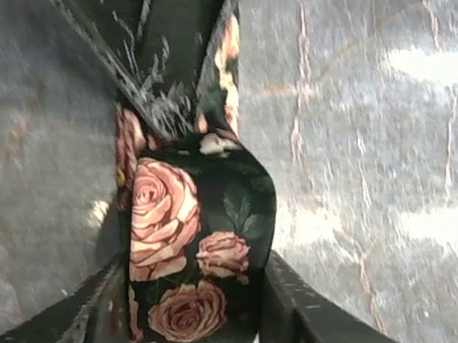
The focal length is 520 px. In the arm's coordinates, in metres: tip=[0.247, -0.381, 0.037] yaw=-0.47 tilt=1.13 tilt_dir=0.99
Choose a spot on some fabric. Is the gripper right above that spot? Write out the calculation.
Fabric: pixel (194, 195)
Spot straight below the gripper: (194, 263)
Offset right in the image: about -0.004 m
Offset up in the image: about 0.016 m
Image right, in the arm's axes = (cos(yaw), sin(yaw)) = (cos(-0.47), sin(-0.47)) = (0.892, -0.453)
Image up, in the arm's axes = (-sin(yaw), cos(yaw)) = (0.453, 0.892)
Move = offset right * image right + offset up * image up = -0.004 * (0.892, -0.453) + 0.016 * (0.453, 0.892) = (0.004, 0.016) m
Target = tip + move = (0.247, -0.381) + (0.004, 0.016) = (0.251, -0.365) m
Length of the move = sqrt(0.004^2 + 0.016^2) = 0.016 m
Lined up (within 0.02 m)? 0.016 < 0.02, so yes
